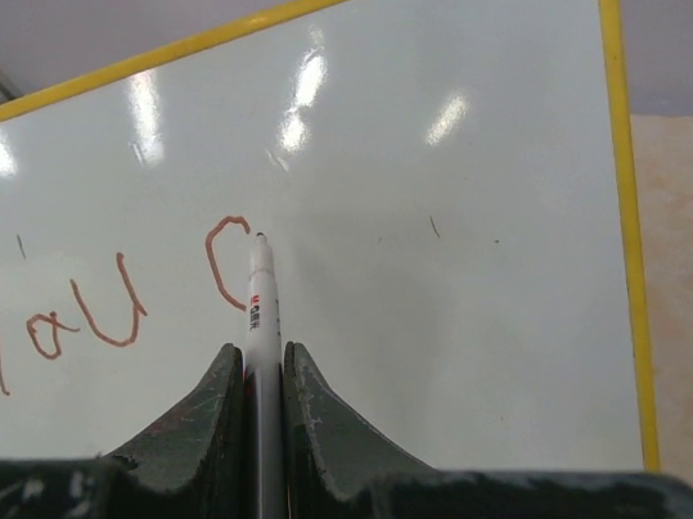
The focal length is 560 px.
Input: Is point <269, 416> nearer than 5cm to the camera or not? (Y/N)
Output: N
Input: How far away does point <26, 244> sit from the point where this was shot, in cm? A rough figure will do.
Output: 23cm
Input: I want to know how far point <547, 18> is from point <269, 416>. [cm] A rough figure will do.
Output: 17cm
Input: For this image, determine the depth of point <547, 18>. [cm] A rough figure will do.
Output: 20cm
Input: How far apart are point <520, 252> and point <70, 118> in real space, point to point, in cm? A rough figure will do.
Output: 19cm
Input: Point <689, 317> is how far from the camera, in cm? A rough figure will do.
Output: 36cm
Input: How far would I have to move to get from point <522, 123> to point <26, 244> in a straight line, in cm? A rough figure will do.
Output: 21cm
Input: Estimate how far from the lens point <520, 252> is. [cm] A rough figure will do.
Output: 23cm
